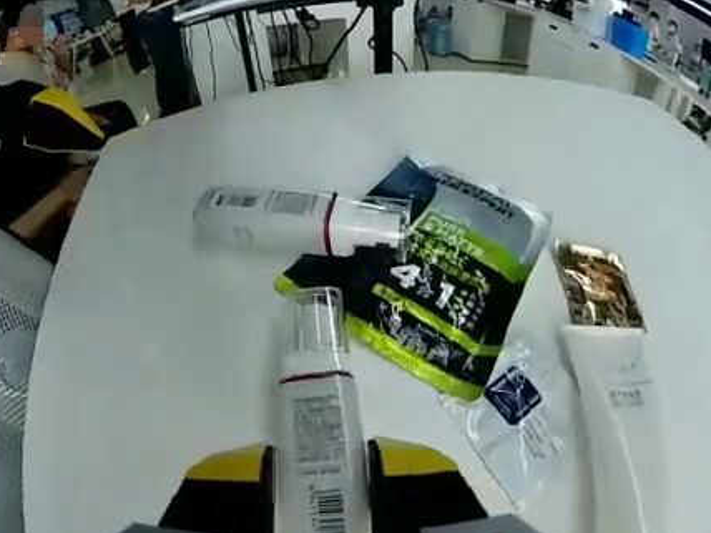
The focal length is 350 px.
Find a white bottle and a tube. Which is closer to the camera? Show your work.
White bottle: at (304, 223), depth ≈ 17.4 cm
Tube: at (608, 364), depth ≈ 12.8 cm
Compare the depths: 12.8 < 17.4
Closer to the camera: tube
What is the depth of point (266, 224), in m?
0.18
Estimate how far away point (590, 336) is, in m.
0.14
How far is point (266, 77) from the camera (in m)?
1.48
